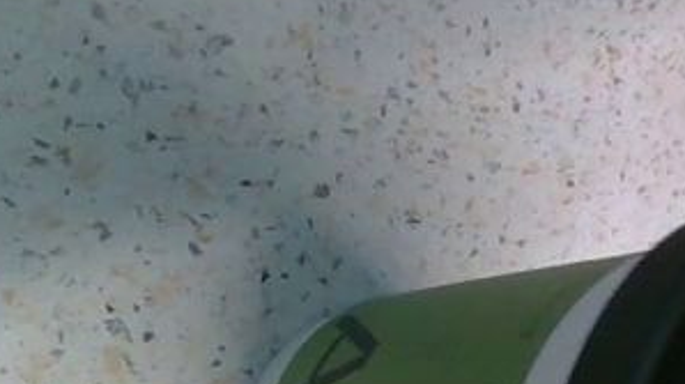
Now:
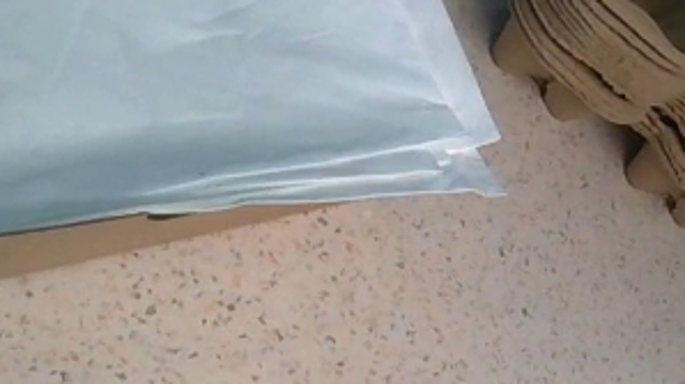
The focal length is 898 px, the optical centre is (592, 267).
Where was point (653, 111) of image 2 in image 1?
out of view
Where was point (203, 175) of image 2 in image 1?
out of view
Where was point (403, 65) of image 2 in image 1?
out of view
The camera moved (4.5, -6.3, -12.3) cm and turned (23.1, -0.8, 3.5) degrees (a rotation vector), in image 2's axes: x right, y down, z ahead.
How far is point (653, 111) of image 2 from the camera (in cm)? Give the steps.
Match in image 1: out of view, so can't triangulate
Depth ≈ 49.4 cm
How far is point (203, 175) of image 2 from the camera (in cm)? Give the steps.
Match in image 1: out of view, so can't triangulate
Depth ≈ 28.1 cm
